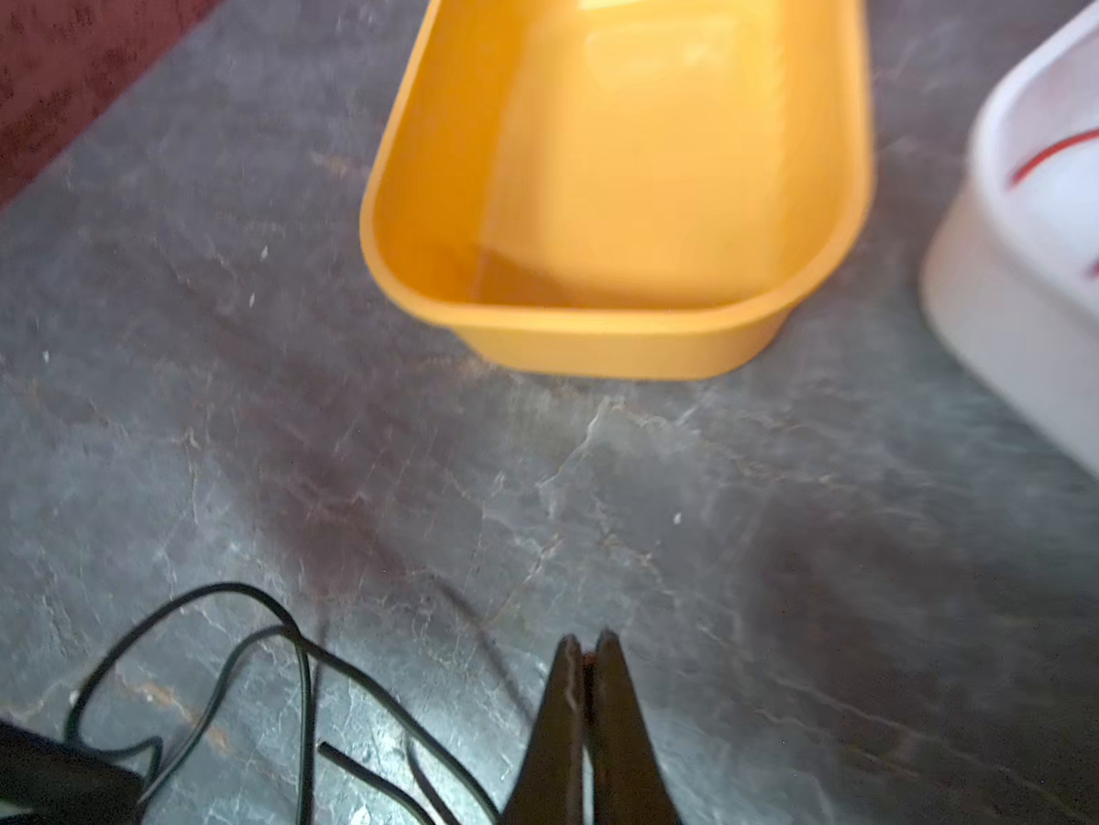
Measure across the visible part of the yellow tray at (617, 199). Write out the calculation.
True span ≈ 16.2 cm
Edge pixels: (367, 189), (871, 189)
Span in the image = 871 - 367 = 504 px
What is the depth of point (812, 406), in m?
0.18
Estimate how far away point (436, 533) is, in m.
0.19
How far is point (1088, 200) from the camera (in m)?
0.18
